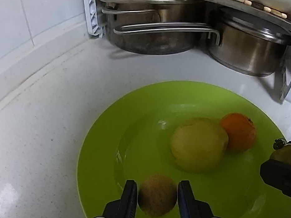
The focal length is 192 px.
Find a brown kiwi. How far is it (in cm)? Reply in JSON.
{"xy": [158, 196], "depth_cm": 10.6}
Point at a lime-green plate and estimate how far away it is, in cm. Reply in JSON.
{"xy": [97, 175], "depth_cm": 16.1}
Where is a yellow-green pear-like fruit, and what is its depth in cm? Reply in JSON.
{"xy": [198, 145], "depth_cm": 14.9}
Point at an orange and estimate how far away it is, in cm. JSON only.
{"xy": [238, 131], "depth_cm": 16.7}
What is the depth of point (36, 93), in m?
0.255
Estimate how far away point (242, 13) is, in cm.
24.4
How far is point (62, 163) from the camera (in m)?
0.185
